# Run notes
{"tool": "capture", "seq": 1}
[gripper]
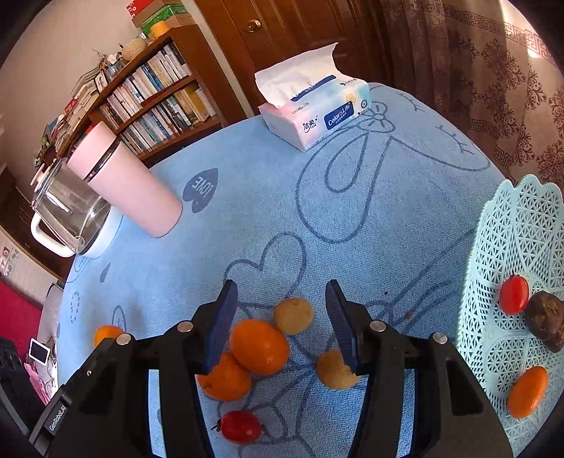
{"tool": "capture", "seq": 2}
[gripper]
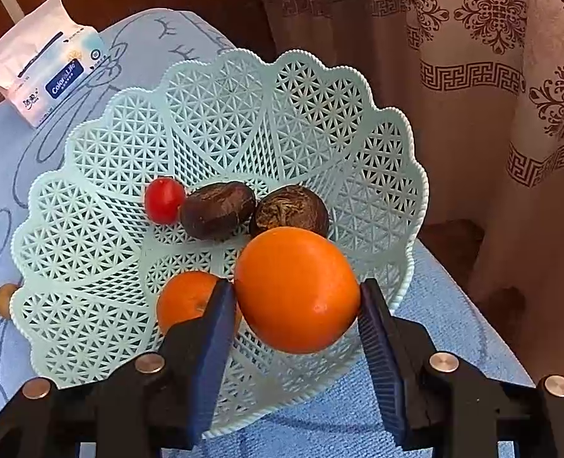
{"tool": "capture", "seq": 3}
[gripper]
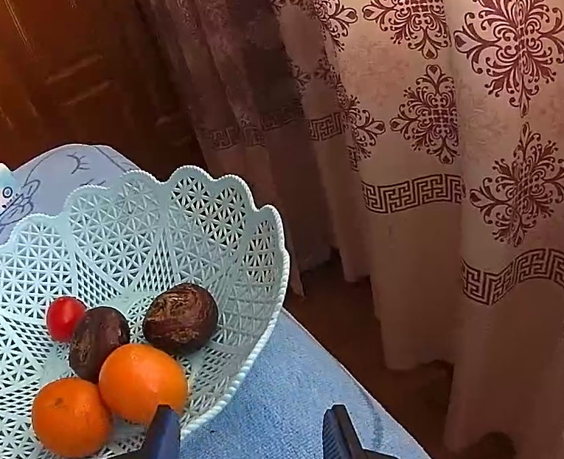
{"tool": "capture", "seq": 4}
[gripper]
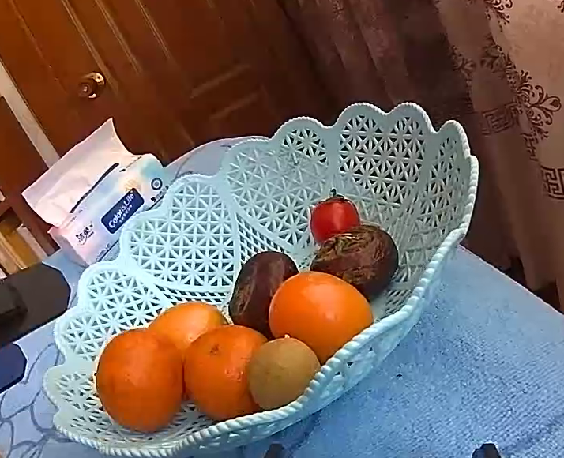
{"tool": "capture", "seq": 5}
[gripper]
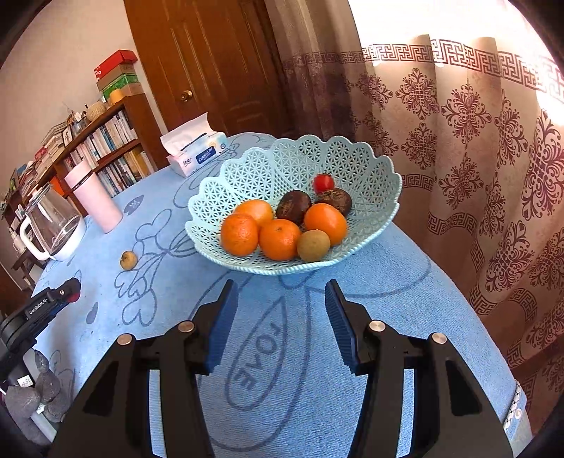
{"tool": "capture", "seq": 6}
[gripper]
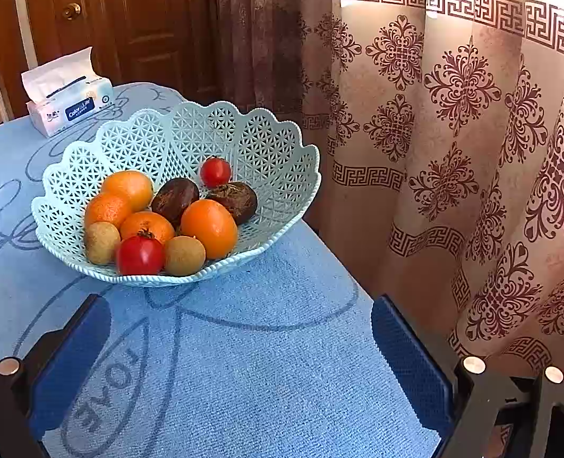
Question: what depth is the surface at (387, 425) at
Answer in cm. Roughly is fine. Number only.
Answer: 14

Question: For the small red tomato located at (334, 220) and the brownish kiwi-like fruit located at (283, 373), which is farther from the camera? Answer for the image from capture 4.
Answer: small red tomato

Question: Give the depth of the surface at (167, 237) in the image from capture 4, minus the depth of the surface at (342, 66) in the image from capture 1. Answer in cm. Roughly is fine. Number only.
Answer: -51

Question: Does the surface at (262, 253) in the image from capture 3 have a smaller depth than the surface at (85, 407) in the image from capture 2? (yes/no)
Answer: no

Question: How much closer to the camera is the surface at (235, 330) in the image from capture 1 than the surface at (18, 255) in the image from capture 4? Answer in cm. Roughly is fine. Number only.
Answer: 110

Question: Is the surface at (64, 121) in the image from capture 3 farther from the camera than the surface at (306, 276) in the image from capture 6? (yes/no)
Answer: yes

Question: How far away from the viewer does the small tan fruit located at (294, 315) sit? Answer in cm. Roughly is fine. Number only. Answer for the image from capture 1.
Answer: 13

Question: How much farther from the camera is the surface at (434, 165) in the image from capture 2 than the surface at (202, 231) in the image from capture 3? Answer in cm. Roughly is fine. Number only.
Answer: 46

